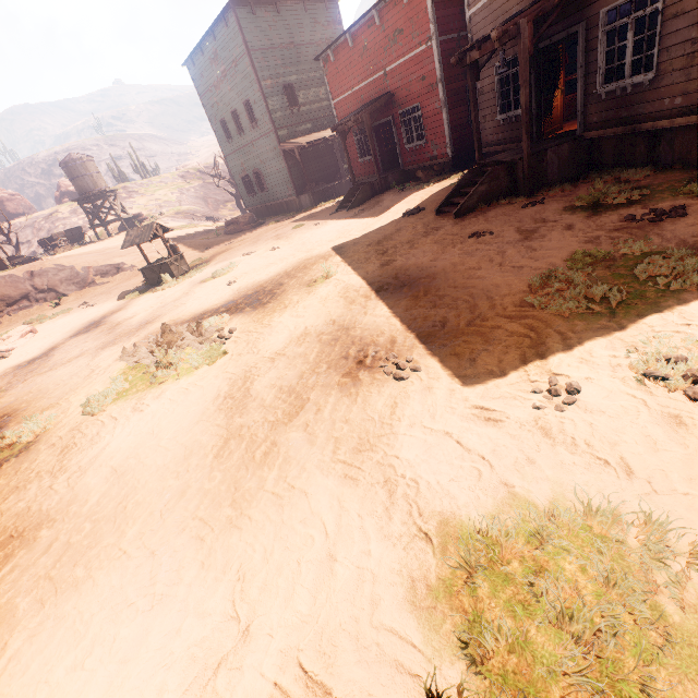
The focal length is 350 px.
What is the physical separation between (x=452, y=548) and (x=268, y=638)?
4.28 ft

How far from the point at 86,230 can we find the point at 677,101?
161 feet

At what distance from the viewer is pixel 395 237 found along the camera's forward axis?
984 cm

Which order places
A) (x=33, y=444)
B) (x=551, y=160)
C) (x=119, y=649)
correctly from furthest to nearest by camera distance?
(x=551, y=160) → (x=33, y=444) → (x=119, y=649)

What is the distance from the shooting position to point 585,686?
62.9 inches

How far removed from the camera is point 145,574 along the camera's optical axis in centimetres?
289

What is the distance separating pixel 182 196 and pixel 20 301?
2965 centimetres

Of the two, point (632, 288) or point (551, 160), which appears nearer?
point (632, 288)

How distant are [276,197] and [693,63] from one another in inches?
916

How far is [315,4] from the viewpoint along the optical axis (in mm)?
22203

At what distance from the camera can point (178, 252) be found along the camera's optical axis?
15.7m

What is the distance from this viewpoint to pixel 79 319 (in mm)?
13781

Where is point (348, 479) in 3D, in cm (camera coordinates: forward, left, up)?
(312, 0, -116)

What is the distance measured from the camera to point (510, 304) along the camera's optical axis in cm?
484

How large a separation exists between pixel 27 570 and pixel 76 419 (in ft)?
10.2

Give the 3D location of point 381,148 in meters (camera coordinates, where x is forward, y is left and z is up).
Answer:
(18.30, -1.69, 10.49)

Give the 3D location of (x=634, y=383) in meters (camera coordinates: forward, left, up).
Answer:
(3.09, -2.52, -0.30)

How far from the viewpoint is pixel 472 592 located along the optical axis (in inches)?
82.0

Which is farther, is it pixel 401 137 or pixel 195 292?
pixel 401 137

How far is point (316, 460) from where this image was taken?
3412 millimetres

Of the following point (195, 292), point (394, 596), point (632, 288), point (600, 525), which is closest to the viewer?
point (600, 525)

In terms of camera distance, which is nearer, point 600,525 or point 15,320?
point 600,525

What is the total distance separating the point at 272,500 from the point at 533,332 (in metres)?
3.44
